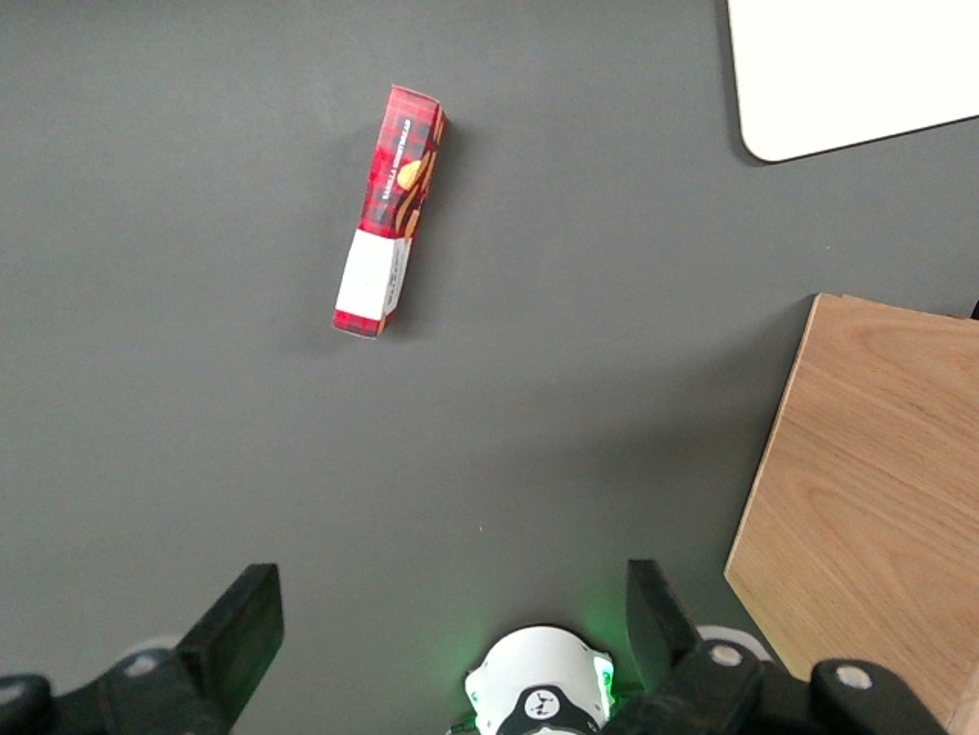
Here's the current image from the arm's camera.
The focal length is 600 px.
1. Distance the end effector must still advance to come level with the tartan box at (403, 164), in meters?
0.371 meters
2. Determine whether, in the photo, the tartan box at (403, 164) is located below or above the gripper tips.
Above
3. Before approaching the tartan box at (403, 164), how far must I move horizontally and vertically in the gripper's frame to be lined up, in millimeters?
Left: 62 millimeters; up: 172 millimeters
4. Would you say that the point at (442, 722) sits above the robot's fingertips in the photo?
No
